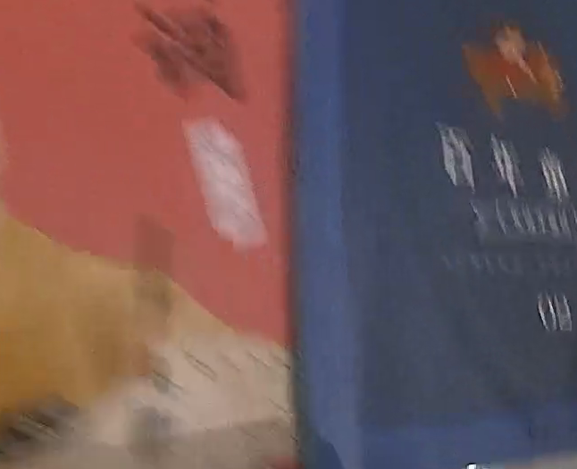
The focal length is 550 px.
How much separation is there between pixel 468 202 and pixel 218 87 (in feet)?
0.242

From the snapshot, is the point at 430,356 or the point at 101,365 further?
the point at 430,356

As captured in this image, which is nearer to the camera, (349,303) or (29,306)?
(29,306)

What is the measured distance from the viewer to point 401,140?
0.144 metres

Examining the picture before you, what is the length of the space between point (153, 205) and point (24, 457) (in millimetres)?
55

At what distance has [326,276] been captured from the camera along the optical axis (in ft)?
0.413

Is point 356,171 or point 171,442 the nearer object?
point 171,442

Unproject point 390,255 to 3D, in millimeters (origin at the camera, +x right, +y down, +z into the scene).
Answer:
(25, 5, 132)

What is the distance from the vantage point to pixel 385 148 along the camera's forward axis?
0.141 m

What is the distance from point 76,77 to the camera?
104mm

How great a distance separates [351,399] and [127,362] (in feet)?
0.169

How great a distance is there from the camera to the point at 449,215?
0.468ft

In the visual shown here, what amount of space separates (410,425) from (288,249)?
0.164ft

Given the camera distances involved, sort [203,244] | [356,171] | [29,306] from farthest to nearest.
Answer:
[356,171] > [203,244] > [29,306]

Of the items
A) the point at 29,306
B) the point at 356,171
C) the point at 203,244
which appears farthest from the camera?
the point at 356,171

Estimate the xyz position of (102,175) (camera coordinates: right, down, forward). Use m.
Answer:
(-0.037, -0.013, 0.104)

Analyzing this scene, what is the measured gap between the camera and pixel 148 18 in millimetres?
115

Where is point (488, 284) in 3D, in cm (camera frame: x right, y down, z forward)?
(5.3, 1.3, 14.0)

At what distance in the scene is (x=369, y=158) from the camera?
138mm

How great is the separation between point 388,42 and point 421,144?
0.033 metres

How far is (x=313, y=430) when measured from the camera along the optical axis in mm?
117

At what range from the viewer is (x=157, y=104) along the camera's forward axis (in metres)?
0.114

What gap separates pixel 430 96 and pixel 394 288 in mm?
61
